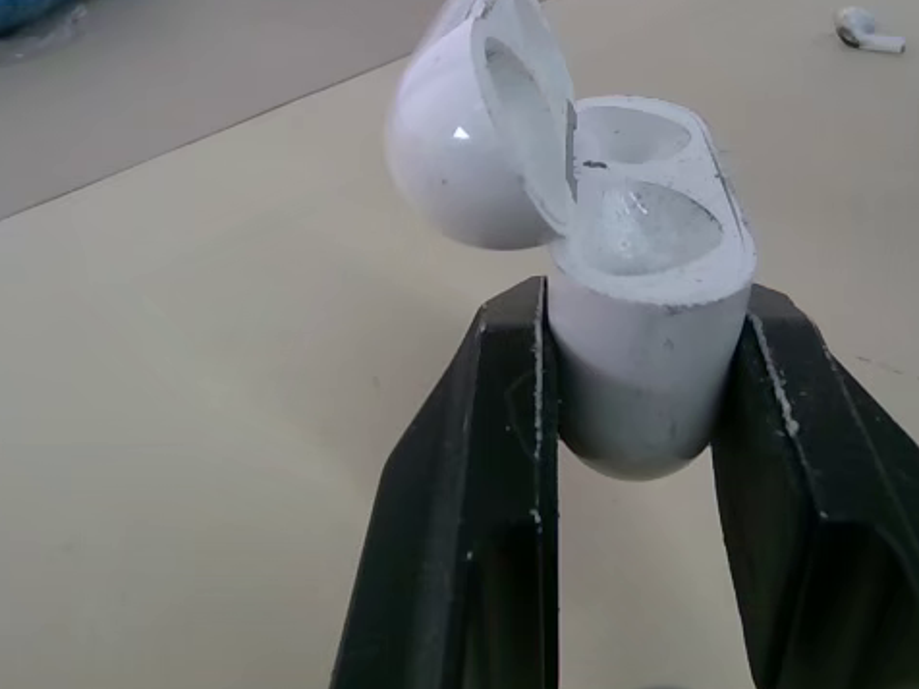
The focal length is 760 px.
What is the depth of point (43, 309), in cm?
16.3
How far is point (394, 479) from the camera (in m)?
0.064
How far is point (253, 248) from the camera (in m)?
0.185
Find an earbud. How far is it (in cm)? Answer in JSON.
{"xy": [856, 22], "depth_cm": 30.5}
